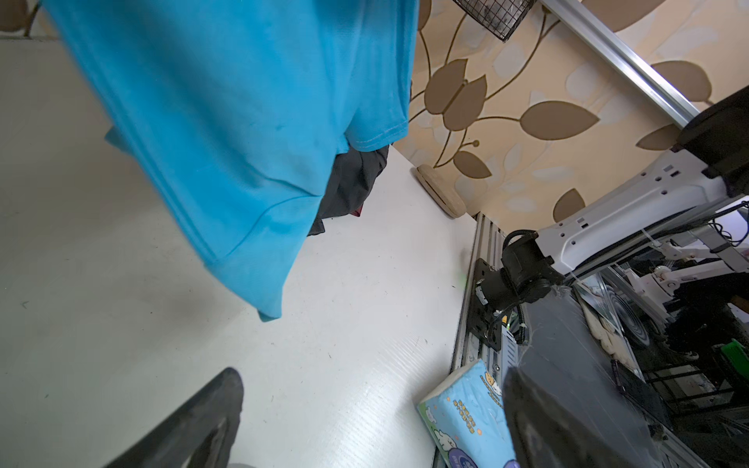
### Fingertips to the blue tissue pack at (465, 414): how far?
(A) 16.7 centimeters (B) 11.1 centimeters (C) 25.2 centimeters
C

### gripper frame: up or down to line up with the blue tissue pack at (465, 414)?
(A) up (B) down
B

